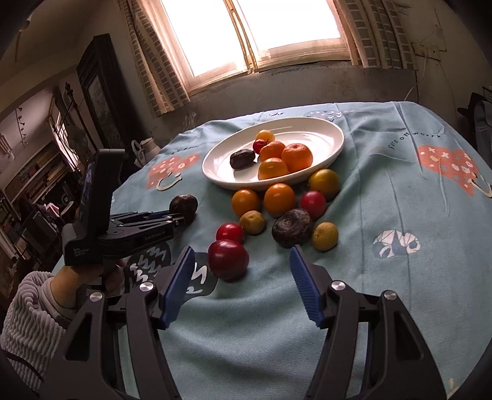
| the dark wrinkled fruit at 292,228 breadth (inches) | 1.6 |
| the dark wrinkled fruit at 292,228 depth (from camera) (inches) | 7.0 |
